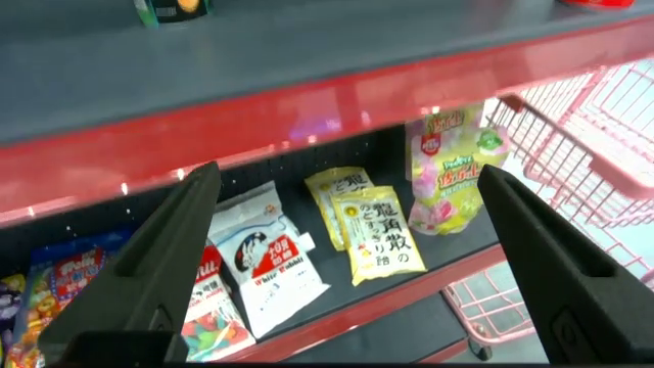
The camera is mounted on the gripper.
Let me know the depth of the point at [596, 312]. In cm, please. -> I'd estimate 7.0 centimetres.
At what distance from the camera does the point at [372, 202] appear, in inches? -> That's 25.6 inches.
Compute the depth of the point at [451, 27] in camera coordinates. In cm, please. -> Roughly 27.2 centimetres from the viewpoint.
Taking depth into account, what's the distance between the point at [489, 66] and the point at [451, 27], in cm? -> Estimated: 4.7 centimetres.
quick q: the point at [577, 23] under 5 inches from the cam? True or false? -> false
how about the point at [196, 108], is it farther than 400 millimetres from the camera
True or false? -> false
